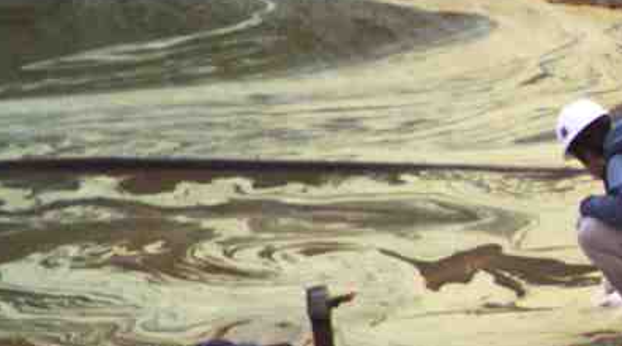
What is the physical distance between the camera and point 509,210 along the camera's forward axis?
20.5ft

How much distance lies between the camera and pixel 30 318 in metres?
5.61

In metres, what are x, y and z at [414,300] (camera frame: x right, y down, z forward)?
(0.39, 0.49, 5.40)

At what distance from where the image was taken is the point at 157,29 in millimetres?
11360

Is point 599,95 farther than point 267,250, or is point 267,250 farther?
point 599,95

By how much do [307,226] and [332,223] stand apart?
114 mm

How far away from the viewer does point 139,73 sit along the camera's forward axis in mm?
9650

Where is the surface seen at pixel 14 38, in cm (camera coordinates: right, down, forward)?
(-234, -107, 1146)

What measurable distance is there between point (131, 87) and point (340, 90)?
141cm

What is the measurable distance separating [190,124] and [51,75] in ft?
6.41

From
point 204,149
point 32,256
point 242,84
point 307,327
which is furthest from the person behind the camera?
point 242,84

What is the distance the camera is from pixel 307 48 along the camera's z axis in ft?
33.6

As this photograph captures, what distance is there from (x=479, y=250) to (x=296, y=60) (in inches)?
165

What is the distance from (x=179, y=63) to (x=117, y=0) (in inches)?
136

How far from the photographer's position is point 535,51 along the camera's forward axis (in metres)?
9.41

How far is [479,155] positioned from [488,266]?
153 centimetres

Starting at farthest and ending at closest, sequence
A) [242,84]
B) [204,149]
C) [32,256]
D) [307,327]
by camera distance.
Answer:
1. [242,84]
2. [204,149]
3. [32,256]
4. [307,327]

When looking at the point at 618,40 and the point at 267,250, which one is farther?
the point at 618,40

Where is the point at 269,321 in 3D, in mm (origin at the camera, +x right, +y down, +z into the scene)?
(-153, 549, 5290)

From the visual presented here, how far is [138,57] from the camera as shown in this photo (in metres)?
10.2

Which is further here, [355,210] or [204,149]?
[204,149]

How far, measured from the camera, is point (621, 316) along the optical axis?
16.1ft

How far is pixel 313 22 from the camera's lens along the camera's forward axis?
11.3 metres
